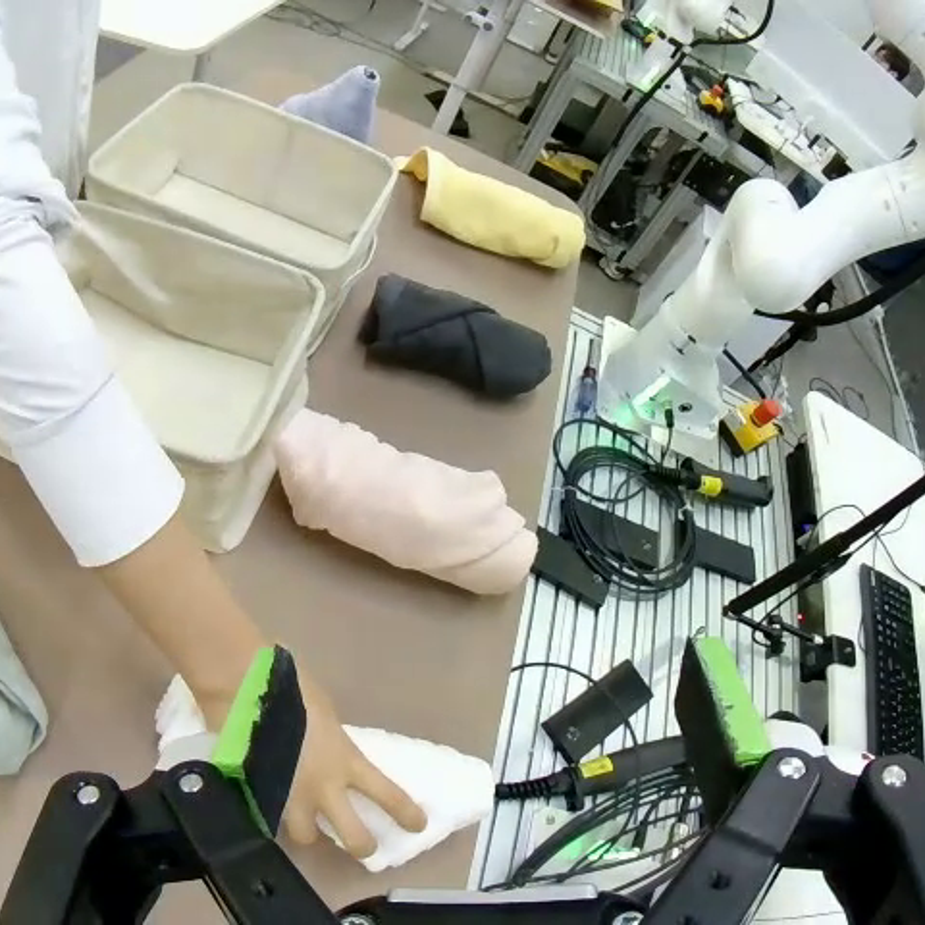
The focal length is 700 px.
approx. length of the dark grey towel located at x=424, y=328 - 20.7 cm
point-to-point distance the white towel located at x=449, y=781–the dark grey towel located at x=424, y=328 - 44.2 cm
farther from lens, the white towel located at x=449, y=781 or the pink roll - The pink roll
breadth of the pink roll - 9.3 cm
